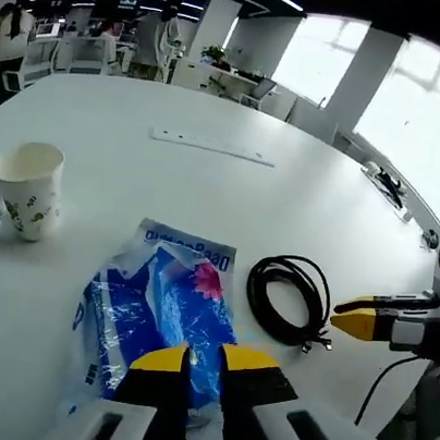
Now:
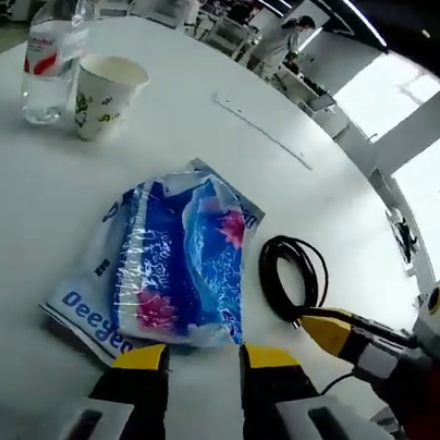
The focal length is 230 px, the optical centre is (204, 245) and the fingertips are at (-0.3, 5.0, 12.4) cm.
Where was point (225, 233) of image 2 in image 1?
[201, 290]
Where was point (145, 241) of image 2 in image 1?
[119, 331]
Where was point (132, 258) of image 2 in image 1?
[113, 352]
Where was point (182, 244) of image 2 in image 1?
[155, 326]
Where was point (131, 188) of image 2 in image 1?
[89, 283]
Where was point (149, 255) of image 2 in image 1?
[128, 343]
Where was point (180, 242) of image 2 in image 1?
[153, 324]
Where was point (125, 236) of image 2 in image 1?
[100, 334]
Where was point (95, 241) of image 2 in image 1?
[74, 352]
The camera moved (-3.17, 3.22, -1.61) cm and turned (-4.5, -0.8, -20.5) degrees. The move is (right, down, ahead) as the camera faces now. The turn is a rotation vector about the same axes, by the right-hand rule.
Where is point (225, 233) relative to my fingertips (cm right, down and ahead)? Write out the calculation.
Match in image 1: (201, 290)
Lens distortion: small
Corrected for the turn = (201, 290) rotated by (4.5, 0.8, 20.5) degrees = (192, 269)
Shift in y = 269 - 233 = 36 px
Pixels from centre = 269 - 245 = 24 px
Depth = (focal length * move down - pixels from centre * move ahead) / shift = (230 * 3.22 - 24 * (-1.61)) / 36 = (740.6 - (-38.64)) / 36 = 779.24 / 36 = 21.6 cm
Right of the camera = (x - centre x) * depth / focal length = (225 - 204) * 21.6 / 230 = 2.0 cm
Down from the camera = (y - centre y) * depth / focal length = (233 - 245) * 21.6 / 230 = -1.1 cm
Offset = (right, down, depth) - fingertips = (2.0, -1.1, 21.6) - (-0.3, 5.0, 12.4) = (2.3, -6.1, 9.2) cm
Between the fingers? no
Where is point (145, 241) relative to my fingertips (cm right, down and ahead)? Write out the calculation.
Match in image 1: (119, 331)
Lens distortion: too large to triangulate
Estimated depth ~ 16.6 cm
Right of the camera = (x - centre x) * depth / focal length = (145 - 204) * 16.6 / 230 = -4.3 cm
Down from the camera = (y - centre y) * depth / focal length = (241 - 245) * 16.6 / 230 = -0.3 cm
Offset = (right, down, depth) - fingertips = (-4.3, -0.3, 16.6) - (-0.3, 5.0, 12.4) = (-4.0, -5.3, 4.2) cm
Between the fingers? no
